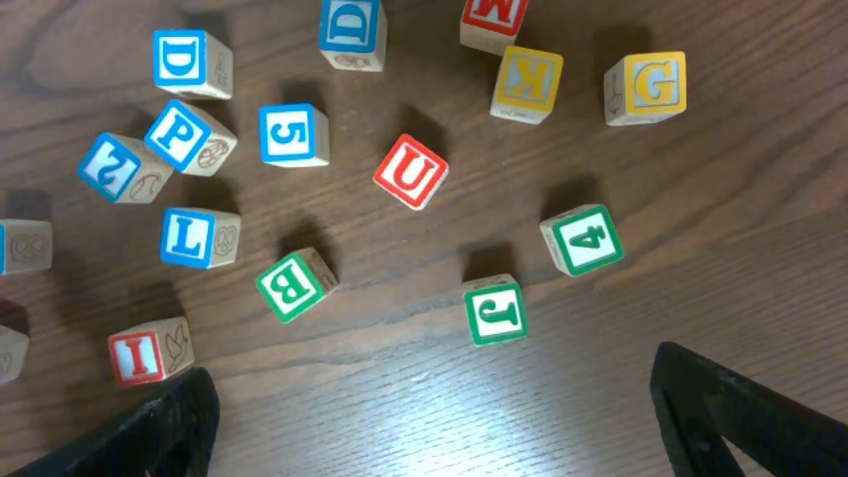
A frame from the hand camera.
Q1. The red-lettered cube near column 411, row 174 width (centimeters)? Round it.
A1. 3 cm

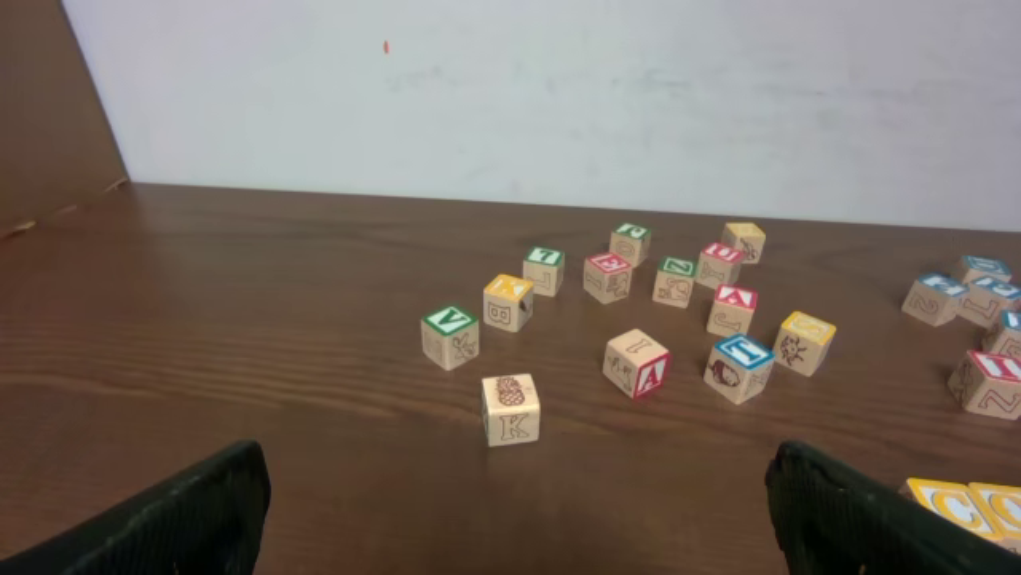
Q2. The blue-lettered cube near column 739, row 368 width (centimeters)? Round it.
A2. 4 cm

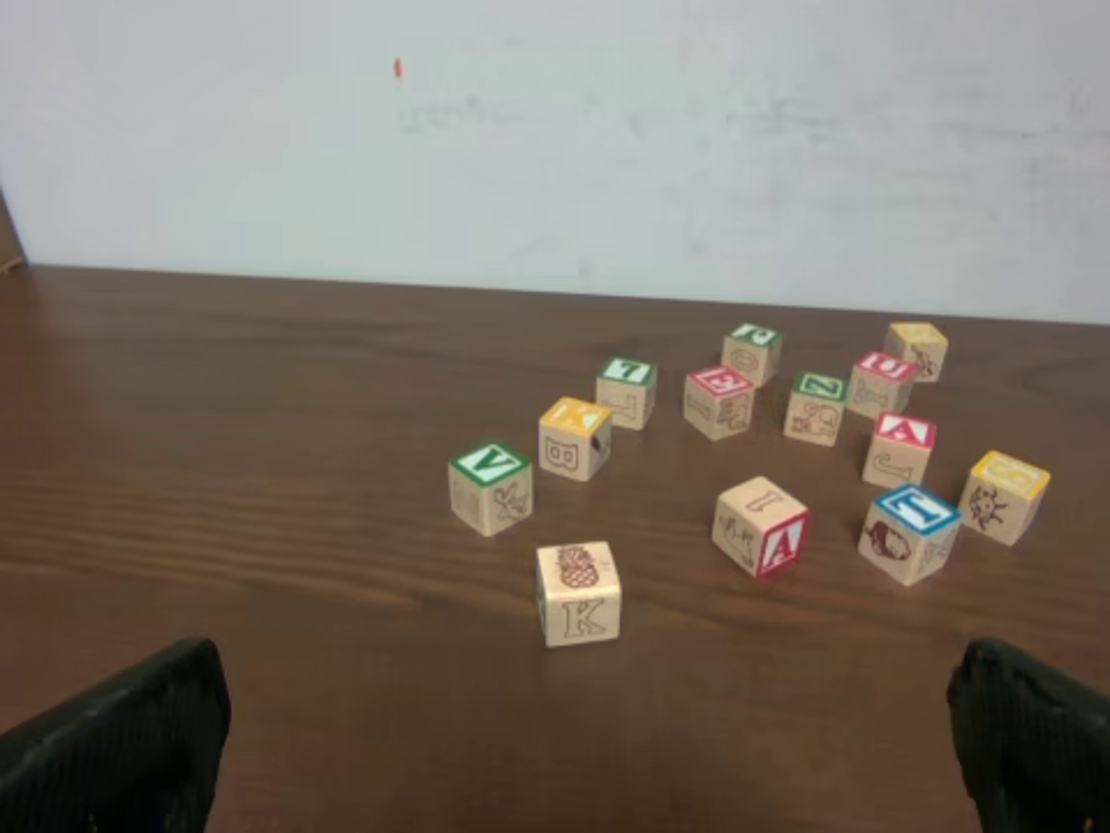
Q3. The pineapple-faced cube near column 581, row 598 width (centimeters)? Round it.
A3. 3 cm

